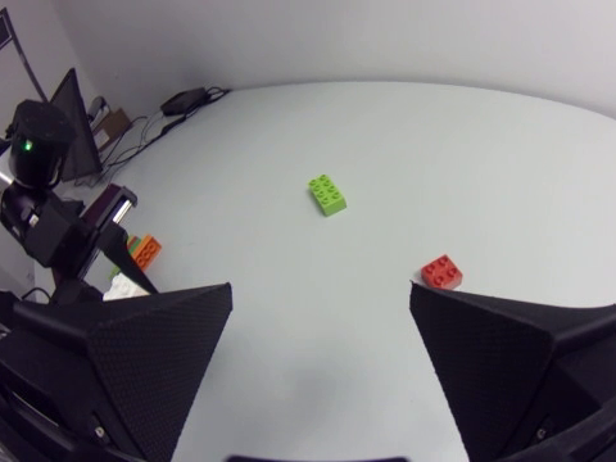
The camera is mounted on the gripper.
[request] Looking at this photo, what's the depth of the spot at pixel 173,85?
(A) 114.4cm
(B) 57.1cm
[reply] A
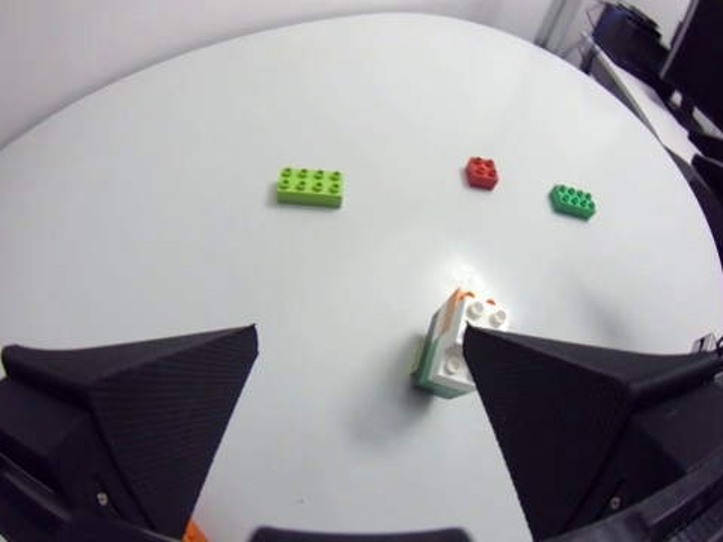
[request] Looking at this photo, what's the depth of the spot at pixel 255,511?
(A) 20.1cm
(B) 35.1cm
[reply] A
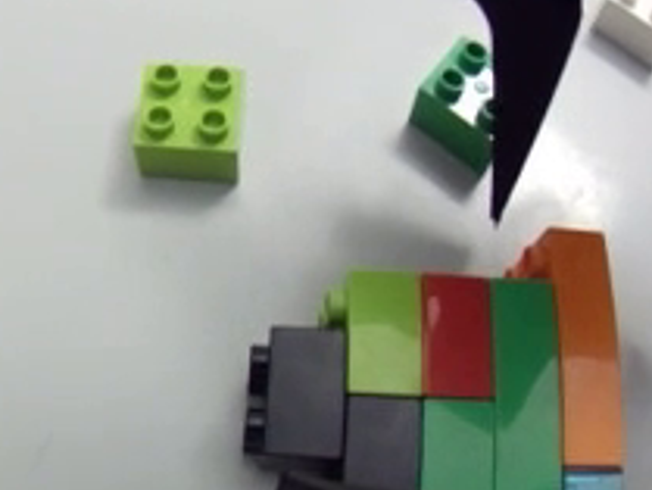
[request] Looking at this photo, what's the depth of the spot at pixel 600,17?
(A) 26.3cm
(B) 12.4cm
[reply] A
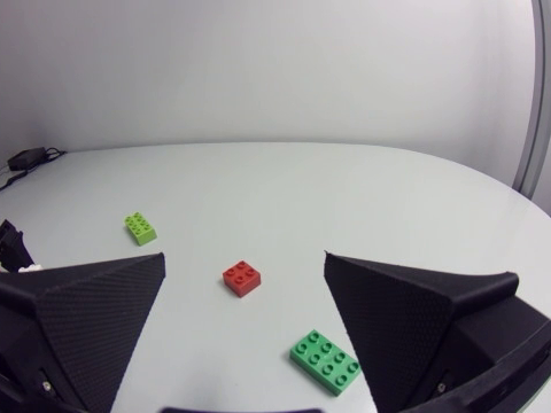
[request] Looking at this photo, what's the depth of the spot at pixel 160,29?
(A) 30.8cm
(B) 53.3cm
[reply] B
